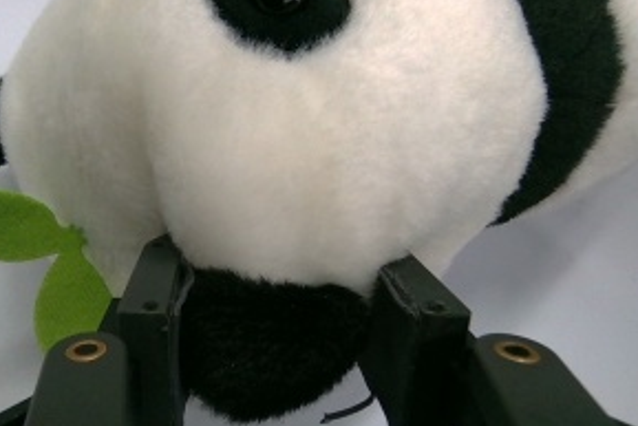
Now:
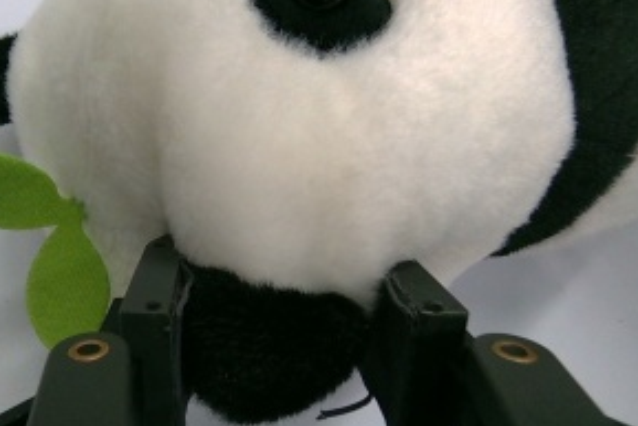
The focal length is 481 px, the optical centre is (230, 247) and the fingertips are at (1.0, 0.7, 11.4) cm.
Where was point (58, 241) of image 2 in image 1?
[61, 268]
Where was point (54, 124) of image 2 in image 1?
[46, 158]
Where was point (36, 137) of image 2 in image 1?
[31, 173]
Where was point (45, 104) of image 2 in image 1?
[36, 140]
